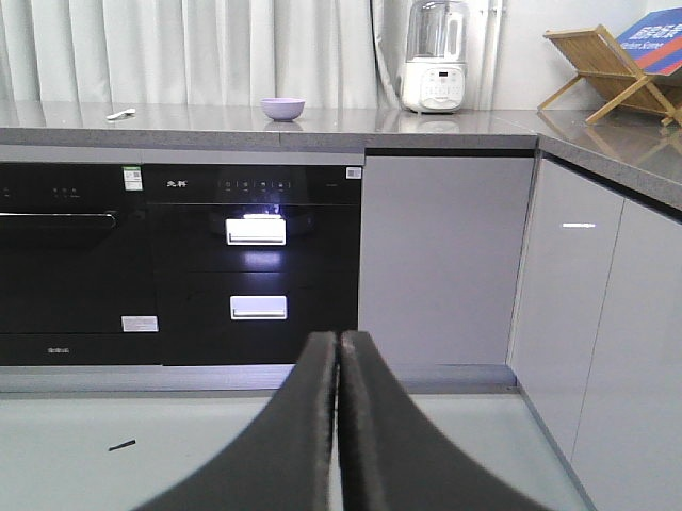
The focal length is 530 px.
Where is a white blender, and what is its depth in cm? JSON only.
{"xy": [434, 69], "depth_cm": 173.7}
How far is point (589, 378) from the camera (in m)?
1.141
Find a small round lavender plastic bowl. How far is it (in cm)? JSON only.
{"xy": [280, 109], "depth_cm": 151.2}
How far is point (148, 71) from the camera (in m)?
1.926
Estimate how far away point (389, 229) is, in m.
1.482
